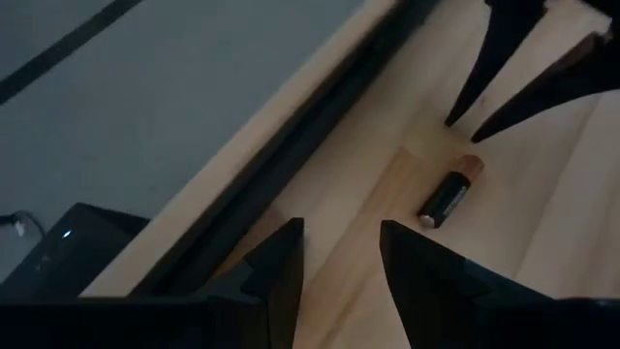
Question: I'd like to know the width of the black-and-copper battery located at (438, 207).
Answer: 1.4 cm

Question: I'd like the distance from the camera to the black-and-copper battery located at (438, 207).
Answer: 16.7 cm

